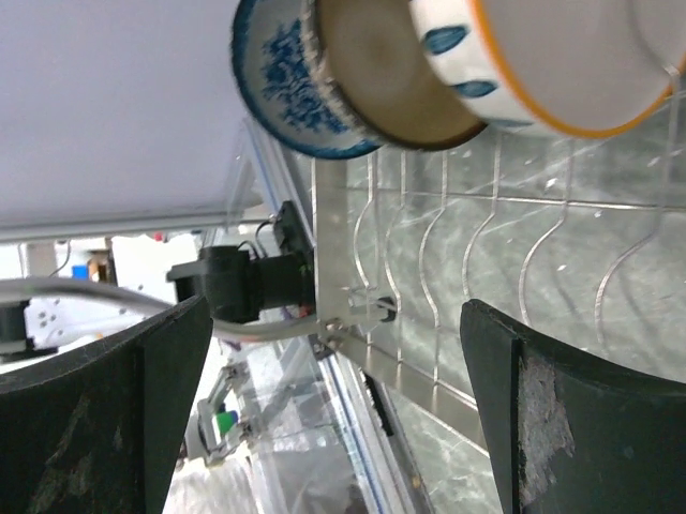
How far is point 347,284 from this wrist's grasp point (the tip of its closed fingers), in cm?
20.9

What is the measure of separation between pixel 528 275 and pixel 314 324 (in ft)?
0.558

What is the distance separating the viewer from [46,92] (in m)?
0.508

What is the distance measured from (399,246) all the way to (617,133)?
0.235 metres

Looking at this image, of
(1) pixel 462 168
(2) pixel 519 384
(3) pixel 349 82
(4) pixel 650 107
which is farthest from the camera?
(1) pixel 462 168

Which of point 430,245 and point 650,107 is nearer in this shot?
point 650,107

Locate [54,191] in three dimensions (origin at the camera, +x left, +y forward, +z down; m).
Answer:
(0.457, 0.642, -0.097)

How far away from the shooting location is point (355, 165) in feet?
1.352

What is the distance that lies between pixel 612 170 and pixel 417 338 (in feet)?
0.665

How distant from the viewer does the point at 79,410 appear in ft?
0.255

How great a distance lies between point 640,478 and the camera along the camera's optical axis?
60mm

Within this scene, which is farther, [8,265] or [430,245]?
[8,265]

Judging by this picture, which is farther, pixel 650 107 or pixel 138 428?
pixel 650 107

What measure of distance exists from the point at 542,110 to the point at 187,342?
0.128 m

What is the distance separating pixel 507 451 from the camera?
0.104 m

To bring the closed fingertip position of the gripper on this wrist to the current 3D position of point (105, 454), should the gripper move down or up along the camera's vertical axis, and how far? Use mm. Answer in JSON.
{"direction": "down", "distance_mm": 24}

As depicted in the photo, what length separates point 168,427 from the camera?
0.114 metres

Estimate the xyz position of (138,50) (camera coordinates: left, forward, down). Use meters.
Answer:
(0.256, 0.504, -0.245)

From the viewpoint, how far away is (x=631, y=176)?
20.4 centimetres

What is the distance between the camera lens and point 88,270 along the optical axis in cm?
273.2

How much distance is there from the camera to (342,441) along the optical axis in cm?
51.1

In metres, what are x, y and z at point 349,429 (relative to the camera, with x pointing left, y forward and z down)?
(0.001, 0.474, 0.198)

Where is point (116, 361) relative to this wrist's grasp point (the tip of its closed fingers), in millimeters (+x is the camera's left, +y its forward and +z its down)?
(48, -58, 7)

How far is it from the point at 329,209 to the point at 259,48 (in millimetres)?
130

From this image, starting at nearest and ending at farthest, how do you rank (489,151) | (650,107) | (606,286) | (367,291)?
(650,107) < (606,286) < (489,151) < (367,291)

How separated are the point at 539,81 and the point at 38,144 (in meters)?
0.660

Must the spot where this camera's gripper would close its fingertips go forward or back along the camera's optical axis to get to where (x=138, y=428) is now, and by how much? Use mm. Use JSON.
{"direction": "back", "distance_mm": 51}
